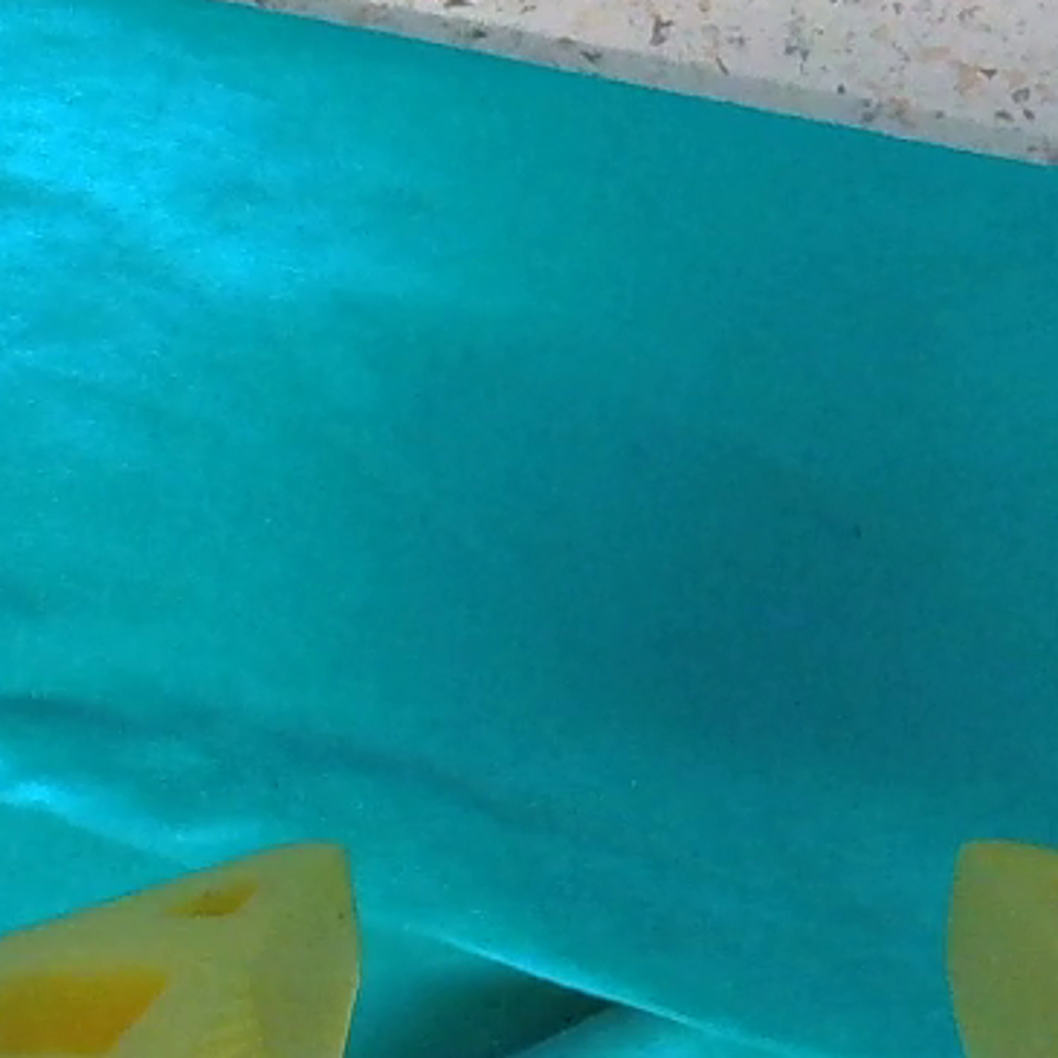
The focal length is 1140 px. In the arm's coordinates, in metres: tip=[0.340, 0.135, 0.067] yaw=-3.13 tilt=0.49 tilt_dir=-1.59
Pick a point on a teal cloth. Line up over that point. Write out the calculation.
Teal cloth: pixel (633, 511)
Spot straight below the gripper: (643, 765)
Offset right in the picture ≈ -0.001 m
Offset up in the picture ≈ 0.032 m
Picture right, in the arm's axes = (cos(yaw), sin(yaw)) = (cos(-3.13), sin(-3.13)) = (-1.000, -0.012)
Picture up, in the arm's axes = (-sin(yaw), cos(yaw)) = (0.012, -1.000)
Move = offset right × picture right + offset up × picture up = -0.001 × (-1.000, -0.012) + 0.032 × (0.012, -1.000) = (0.001, -0.032) m
Goal = tip + move = (0.340, 0.135) + (0.001, -0.032) = (0.341, 0.103) m
Distance to move = √(0.001² + (-0.032)²) = 0.032 m
Lined up to begin with (within 0.02 m)? 0.032 ≥ 0.02, so no
